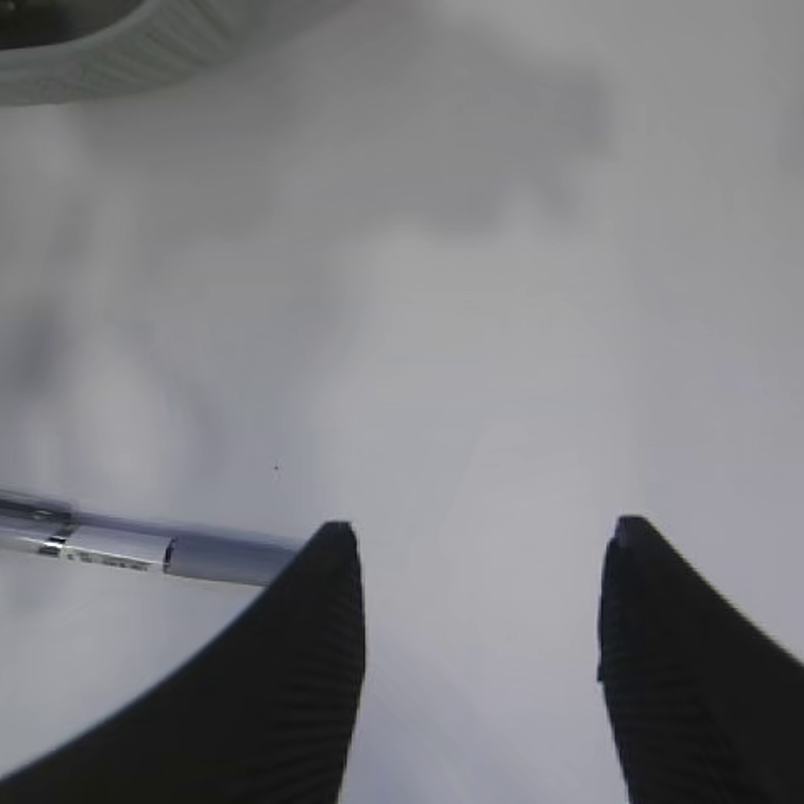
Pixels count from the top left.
<question>What's the along-axis gap between the gripper tips and the grey pen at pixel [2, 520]?</question>
<answer>~12.8 cm</answer>
<question>Is the grey pen left or right of the robot hand?</question>
<answer>left</answer>
